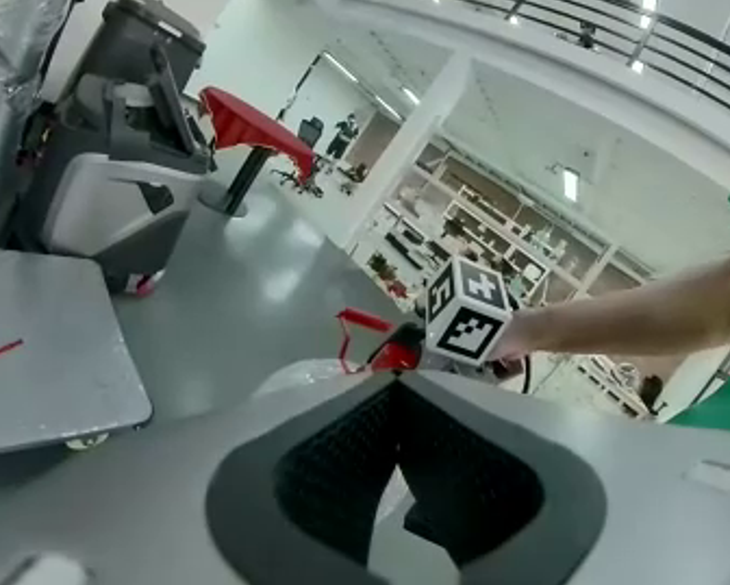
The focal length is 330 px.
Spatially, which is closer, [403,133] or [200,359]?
[200,359]

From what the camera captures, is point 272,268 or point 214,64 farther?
point 214,64

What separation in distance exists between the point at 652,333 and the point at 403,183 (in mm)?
3208

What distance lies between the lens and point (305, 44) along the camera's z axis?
466.2 centimetres

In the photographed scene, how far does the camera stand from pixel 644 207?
10.912ft

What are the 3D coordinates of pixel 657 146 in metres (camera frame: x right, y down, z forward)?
(2.173, -0.971, 1.738)

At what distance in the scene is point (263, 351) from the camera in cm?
158.4

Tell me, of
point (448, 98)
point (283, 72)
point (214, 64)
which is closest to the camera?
point (448, 98)

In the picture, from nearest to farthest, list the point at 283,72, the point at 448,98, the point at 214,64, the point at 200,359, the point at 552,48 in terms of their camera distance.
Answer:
the point at 200,359
the point at 552,48
the point at 448,98
the point at 214,64
the point at 283,72

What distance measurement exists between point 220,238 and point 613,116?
120.19 inches

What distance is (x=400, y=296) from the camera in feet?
11.48

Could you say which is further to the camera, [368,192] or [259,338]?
[368,192]

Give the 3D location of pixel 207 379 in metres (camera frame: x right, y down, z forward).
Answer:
(-0.601, 0.349, 1.244)

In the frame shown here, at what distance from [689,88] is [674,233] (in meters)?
2.28

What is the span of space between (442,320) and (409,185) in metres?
3.16

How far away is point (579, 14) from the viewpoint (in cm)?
212.2

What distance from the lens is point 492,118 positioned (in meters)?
4.32

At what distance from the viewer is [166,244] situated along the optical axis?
3.972 feet

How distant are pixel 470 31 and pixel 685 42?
2101 millimetres

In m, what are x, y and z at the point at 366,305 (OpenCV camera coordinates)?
(0.007, 0.109, 2.745)

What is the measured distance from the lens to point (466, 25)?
7.836 ft

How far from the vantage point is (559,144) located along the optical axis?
3.59 metres

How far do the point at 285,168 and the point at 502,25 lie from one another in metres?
4.31
